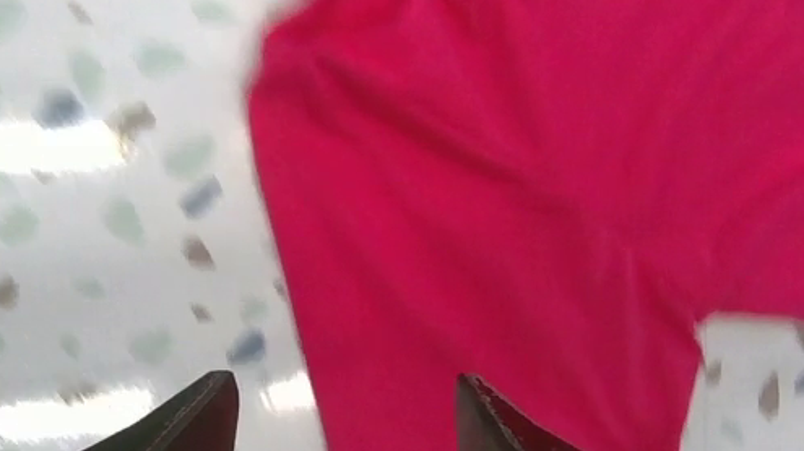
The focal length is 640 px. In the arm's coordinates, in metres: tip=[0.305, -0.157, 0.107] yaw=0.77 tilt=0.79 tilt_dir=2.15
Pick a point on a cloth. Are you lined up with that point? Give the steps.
Cloth: pixel (566, 122)
Spot straight below the gripper: (307, 329)
Gap right in the picture ≈ 0.099 m
Gap up in the picture ≈ 0.079 m
Picture right, in the arm's axes = (cos(yaw), sin(yaw)) = (cos(0.77), sin(0.77)) = (0.718, 0.696)
Picture up, in the arm's axes = (-sin(yaw), cos(yaw)) = (-0.696, 0.718)
Move = gap right × picture right + gap up × picture up = 0.099 × (0.718, 0.696) + 0.079 × (-0.696, 0.718) = (0.016, 0.126) m
Goal = tip + move = (0.305, -0.157) + (0.016, 0.126) = (0.321, -0.031) m
Distance to move = √(0.016² + 0.126²) = 0.127 m
Lined up (within 0.02 m)? 0.127 ≥ 0.02, so no
